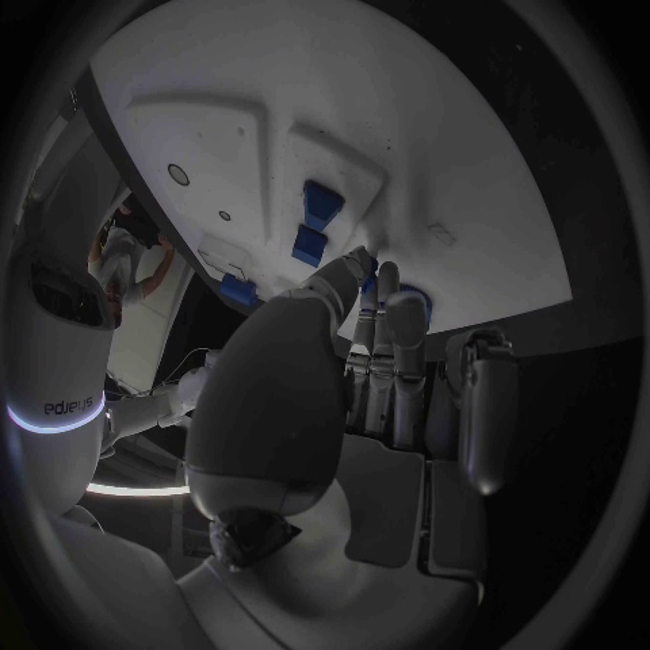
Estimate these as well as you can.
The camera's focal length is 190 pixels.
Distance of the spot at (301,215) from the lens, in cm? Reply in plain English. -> Judging by eye, the spot at (301,215) is 11.7 cm from the camera.
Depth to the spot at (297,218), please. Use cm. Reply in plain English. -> Looking through the camera, the spot at (297,218) is about 12.1 cm away.
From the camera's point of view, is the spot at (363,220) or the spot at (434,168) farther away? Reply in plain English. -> Comparing the spot at (434,168) with the spot at (363,220), the object at greater depth is the spot at (363,220).
